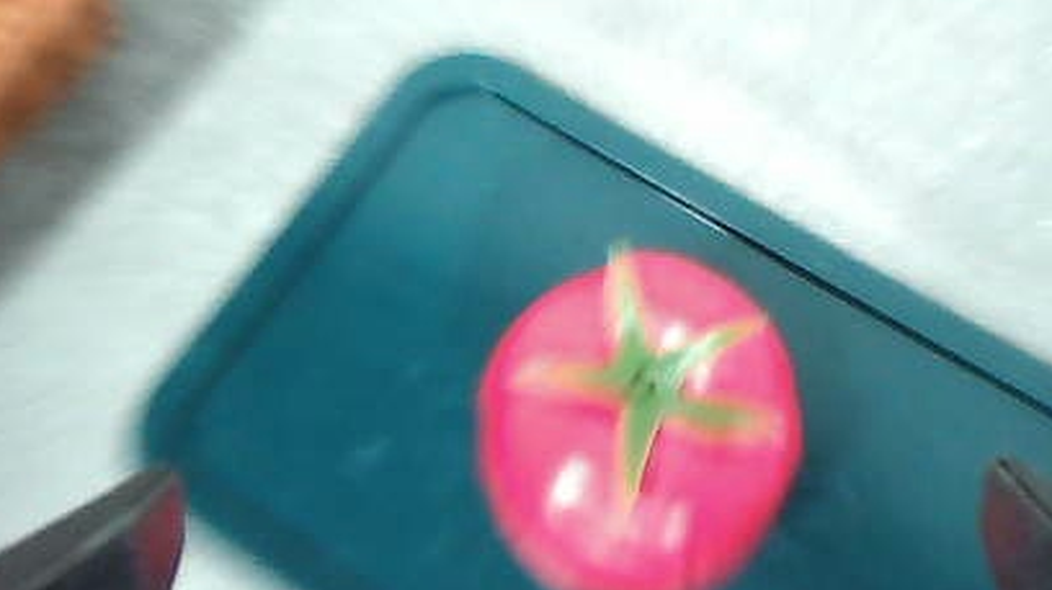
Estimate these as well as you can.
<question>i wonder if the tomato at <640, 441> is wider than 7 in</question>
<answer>no</answer>
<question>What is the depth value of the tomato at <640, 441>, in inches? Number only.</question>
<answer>9.8</answer>
